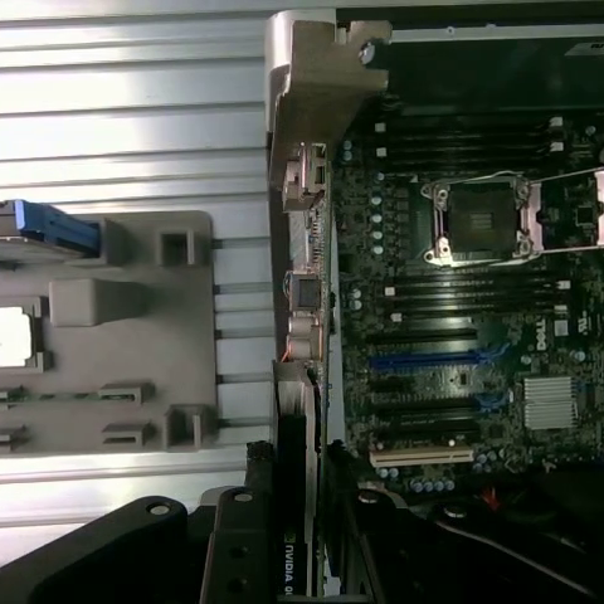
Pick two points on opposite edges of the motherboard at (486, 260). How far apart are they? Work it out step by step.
Real size ≈ 30.4 cm
Endpoints: (484, 474), (489, 117)
Size in pixels = √((489 − 484)² + (474 − 117)²) = 357 px
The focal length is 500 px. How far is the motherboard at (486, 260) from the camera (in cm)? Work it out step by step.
Distance = focal length × real size / size in pixels = 500 × 30.4 / 357 = 42.6 cm
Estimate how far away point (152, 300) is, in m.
0.433
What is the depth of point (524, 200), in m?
0.417
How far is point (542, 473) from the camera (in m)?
0.411
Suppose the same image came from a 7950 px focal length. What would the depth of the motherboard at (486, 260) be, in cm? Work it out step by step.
Distance = focal length × real size / size in pixels = 7950 × 30.4 / 357 = 677.0 cm
